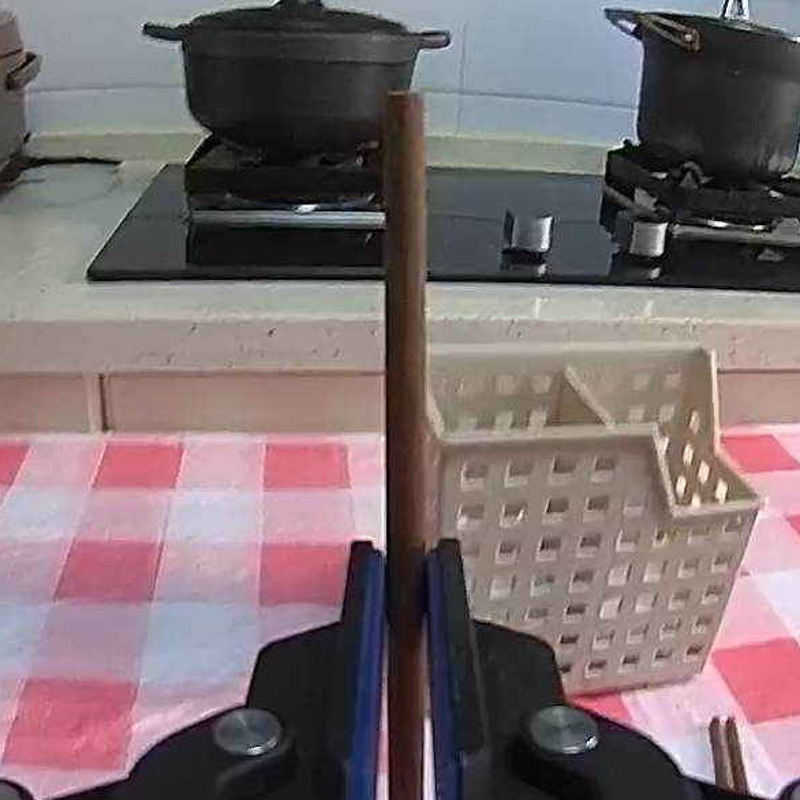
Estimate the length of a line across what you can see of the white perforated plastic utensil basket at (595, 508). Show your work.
Actual size ≈ 15.9 cm
Opposite edges: (593, 348), (596, 691)
Size in the image = √((596 − 593)² + (691 − 348)²) = 343 px
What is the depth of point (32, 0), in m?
0.956
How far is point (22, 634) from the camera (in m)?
0.382
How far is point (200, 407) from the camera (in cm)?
57.5
